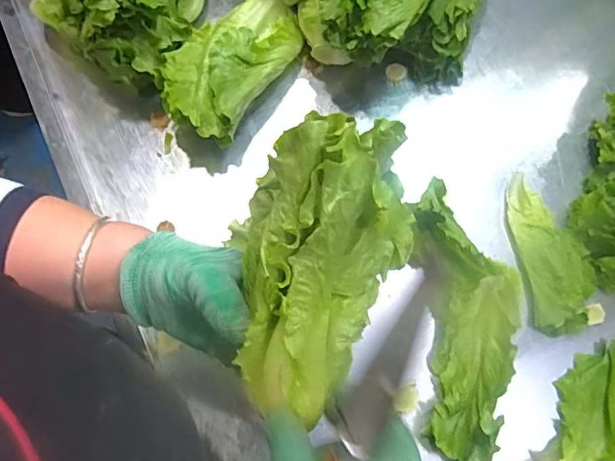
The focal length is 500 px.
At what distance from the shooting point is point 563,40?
56.0 cm

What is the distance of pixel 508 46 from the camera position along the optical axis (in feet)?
1.832

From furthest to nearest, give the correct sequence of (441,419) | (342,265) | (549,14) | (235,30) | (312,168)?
(549,14)
(235,30)
(441,419)
(342,265)
(312,168)

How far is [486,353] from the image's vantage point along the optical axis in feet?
1.459

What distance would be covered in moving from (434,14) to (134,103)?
1.036ft

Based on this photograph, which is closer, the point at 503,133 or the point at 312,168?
the point at 312,168

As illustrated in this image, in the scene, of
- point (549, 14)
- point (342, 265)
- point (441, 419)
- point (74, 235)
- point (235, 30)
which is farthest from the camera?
point (549, 14)

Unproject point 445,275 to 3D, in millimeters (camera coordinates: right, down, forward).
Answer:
(125, 41, 452)

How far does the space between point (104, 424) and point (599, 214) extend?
42.6 centimetres

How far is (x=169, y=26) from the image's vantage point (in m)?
0.474

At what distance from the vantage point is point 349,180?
24.7cm

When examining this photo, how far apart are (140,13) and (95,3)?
0.161 ft

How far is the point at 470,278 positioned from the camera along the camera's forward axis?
0.460 metres

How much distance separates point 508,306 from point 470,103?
23.7cm

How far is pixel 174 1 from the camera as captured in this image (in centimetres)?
48.0

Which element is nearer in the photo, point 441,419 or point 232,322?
point 232,322

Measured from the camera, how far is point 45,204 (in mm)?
328

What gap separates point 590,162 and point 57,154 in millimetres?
526

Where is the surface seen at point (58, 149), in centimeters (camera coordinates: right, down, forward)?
(-23.5, -7.7, 48.0)

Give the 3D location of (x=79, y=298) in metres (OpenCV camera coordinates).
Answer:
(-0.144, 0.043, 0.322)

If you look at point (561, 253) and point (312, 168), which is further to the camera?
point (561, 253)

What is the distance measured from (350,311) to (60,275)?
0.586ft

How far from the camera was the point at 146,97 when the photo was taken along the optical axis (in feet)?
1.739
